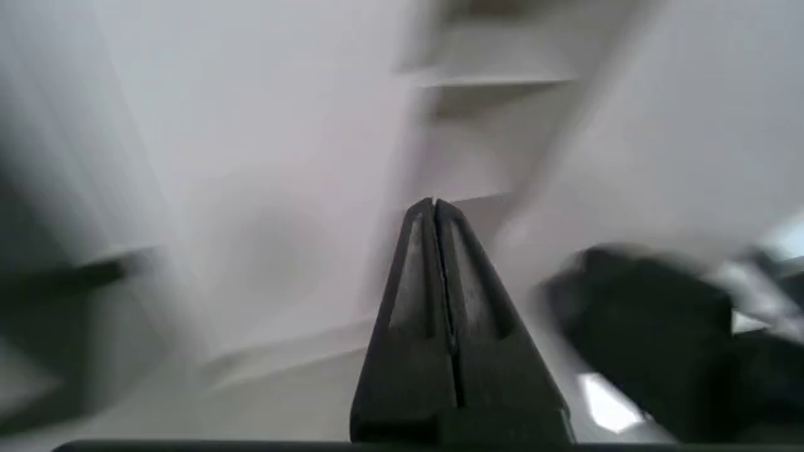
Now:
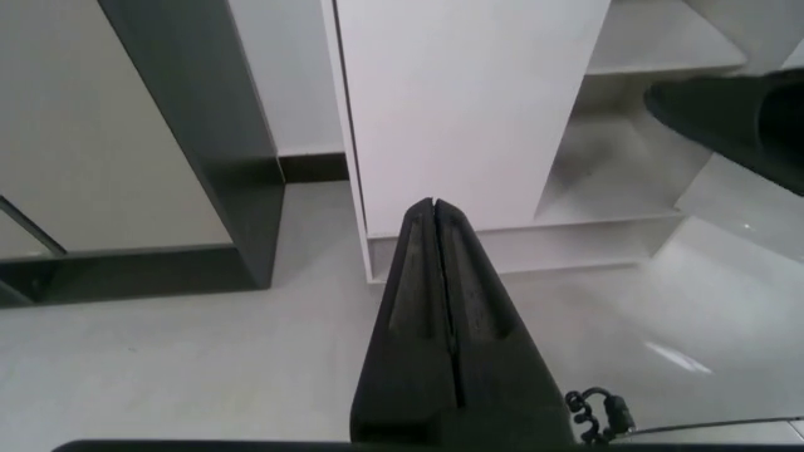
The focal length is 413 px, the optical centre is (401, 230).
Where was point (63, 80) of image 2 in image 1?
out of view
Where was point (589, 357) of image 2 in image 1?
out of view
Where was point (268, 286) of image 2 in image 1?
out of view
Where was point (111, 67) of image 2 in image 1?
out of view
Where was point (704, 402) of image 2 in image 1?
out of view
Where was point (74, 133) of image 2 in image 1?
out of view
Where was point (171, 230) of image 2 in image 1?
out of view
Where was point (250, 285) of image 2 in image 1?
out of view
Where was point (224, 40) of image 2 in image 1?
out of view
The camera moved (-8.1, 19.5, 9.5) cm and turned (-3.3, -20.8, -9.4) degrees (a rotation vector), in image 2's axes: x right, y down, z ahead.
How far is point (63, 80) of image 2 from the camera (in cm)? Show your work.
In image 1: out of view, so can't triangulate
Depth by eye: about 38.0 cm
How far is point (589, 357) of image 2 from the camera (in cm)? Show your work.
In image 1: out of view, so can't triangulate
Depth by eye: about 62.4 cm
